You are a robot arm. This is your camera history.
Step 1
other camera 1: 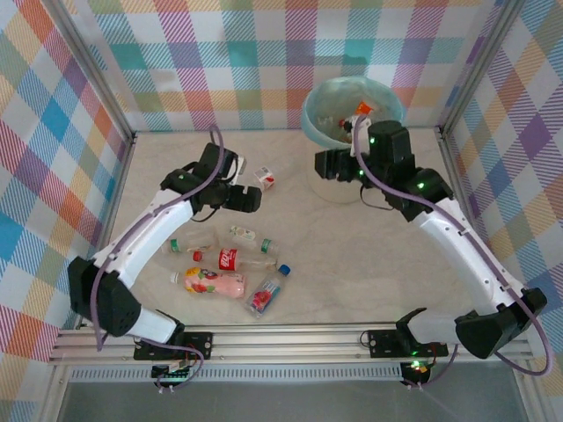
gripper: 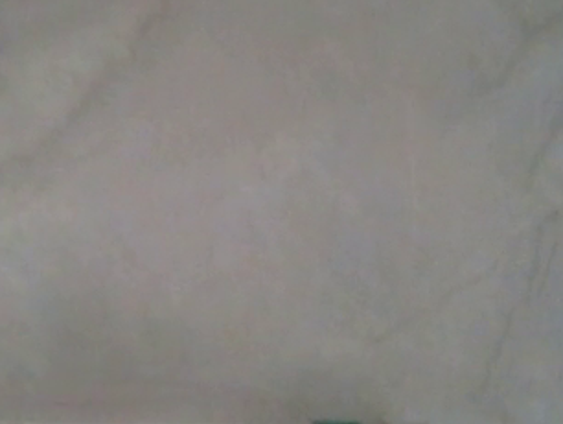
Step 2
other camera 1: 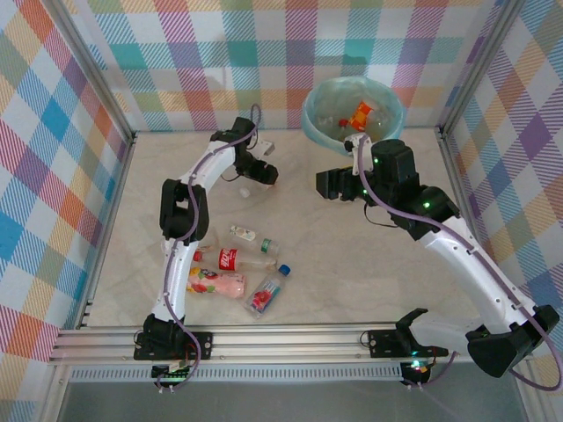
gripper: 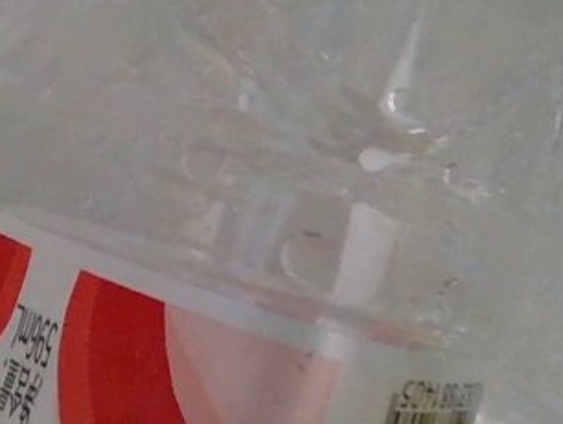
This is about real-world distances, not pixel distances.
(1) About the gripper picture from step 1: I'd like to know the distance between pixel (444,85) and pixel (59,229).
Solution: It comes to 17.4 centimeters.
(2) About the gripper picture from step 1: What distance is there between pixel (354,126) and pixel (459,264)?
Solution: Best guess: 7.2 centimeters.
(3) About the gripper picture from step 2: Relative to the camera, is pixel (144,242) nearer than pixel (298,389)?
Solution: No
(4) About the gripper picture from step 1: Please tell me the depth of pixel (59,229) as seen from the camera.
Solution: It's 27.4 centimeters away.
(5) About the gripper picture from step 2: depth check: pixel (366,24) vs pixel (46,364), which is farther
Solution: pixel (366,24)
